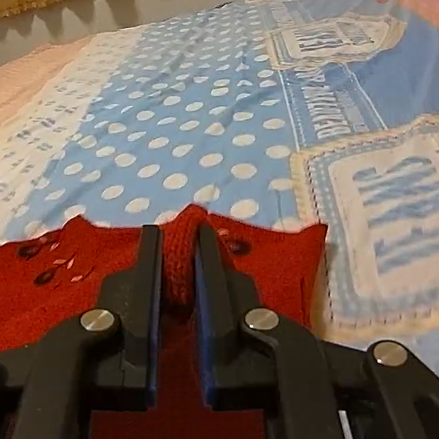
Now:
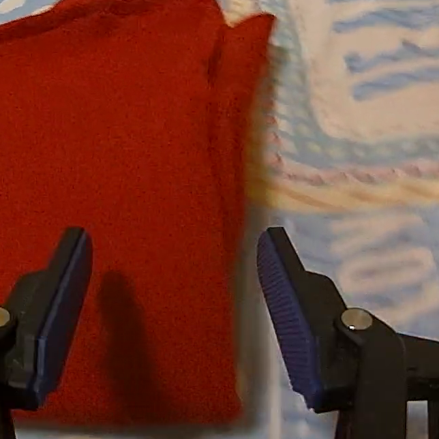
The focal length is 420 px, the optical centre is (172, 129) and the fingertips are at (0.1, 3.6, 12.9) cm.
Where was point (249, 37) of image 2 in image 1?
[313, 241]
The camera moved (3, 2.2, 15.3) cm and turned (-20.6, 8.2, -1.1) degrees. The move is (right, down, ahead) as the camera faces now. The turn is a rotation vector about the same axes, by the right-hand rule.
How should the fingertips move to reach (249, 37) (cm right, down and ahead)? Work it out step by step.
Same point in image 1: (313, 241)
Lens distortion: too large to triangulate
Estimated depth ≈ 22.0 cm
Right of the camera ≈ 4.2 cm
Down from the camera ≈ -4.9 cm
Offset = (right, down, depth) - fingertips = (4.2, -4.9, 22.0) - (0.1, 3.6, 12.9) = (4.1, -8.5, 9.1) cm
Would closing now pinch that exact spot? no
